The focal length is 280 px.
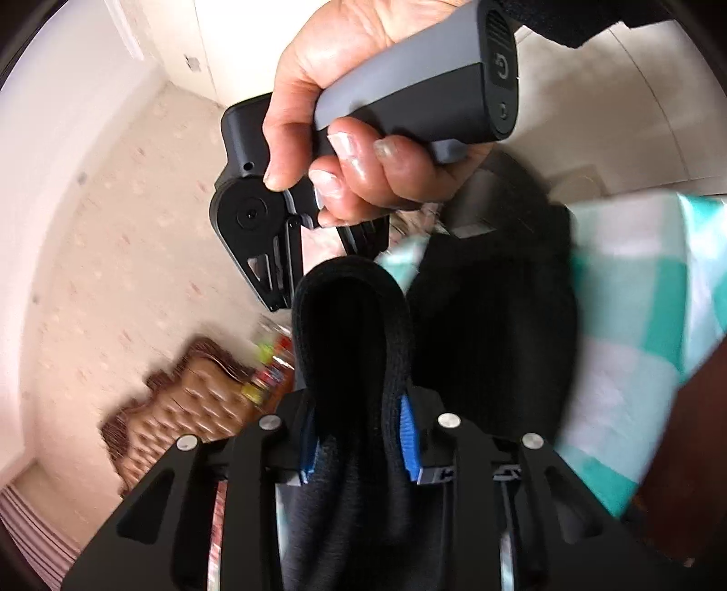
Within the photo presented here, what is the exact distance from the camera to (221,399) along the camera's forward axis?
1402mm

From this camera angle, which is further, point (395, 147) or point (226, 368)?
point (226, 368)

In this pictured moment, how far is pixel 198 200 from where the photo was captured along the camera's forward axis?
139.8 cm

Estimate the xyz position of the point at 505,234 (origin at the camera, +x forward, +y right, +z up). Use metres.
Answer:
(0.209, 0.120, 0.055)

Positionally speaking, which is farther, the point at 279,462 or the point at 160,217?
the point at 160,217

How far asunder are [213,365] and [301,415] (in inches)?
62.34

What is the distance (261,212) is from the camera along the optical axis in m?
0.14

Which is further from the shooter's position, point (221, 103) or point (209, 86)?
point (221, 103)

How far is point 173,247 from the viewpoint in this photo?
1374mm

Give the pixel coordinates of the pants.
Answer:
(355, 328)

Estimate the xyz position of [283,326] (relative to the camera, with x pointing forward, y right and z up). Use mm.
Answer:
(1403, -403, -137)

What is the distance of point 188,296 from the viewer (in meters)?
1.42

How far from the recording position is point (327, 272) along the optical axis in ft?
0.29

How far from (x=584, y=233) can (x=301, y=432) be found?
21.7 cm

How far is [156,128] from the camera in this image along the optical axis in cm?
124.2

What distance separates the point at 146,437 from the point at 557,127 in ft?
8.39

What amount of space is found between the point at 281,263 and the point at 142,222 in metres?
1.78

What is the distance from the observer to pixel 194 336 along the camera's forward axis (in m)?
1.43
